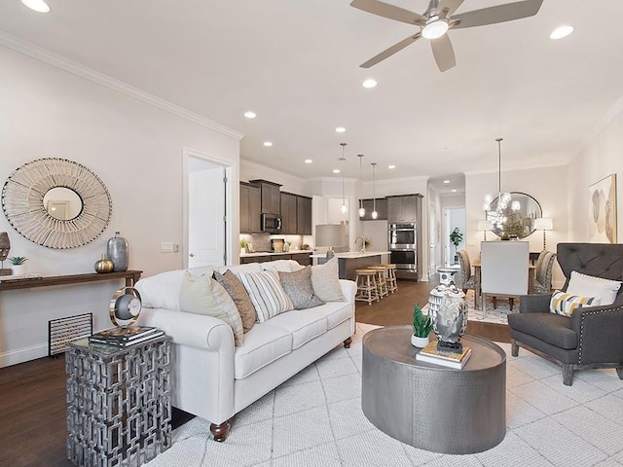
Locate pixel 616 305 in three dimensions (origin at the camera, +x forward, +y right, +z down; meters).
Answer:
(2.54, 2.37, 0.56)

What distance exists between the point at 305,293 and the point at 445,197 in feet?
34.9

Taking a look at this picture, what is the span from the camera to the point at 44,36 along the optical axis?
9.21 feet

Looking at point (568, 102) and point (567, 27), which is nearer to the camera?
point (567, 27)

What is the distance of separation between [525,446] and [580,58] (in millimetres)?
3412

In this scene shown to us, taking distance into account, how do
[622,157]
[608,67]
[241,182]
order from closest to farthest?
[608,67] → [622,157] → [241,182]

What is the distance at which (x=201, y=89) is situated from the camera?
3.71m

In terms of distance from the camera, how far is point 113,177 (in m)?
3.59

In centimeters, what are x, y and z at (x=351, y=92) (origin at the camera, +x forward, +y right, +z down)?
(381, 47, -164)

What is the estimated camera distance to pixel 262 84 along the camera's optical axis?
360 centimetres

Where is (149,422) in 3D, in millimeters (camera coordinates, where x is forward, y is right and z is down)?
(1799, -891, 1041)

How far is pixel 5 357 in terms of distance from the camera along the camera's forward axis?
2859 millimetres

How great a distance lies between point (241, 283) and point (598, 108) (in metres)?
5.04

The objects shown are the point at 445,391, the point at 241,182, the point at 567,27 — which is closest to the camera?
the point at 445,391

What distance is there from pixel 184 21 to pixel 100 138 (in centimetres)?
167

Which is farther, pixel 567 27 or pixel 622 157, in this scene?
pixel 622 157

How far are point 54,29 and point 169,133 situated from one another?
1570 millimetres

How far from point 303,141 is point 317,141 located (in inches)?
10.0

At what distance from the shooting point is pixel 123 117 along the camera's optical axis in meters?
3.69

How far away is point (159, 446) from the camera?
5.67 ft

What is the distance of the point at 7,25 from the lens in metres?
2.68

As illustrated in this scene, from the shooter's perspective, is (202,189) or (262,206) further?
(262,206)

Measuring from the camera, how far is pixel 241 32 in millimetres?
2717
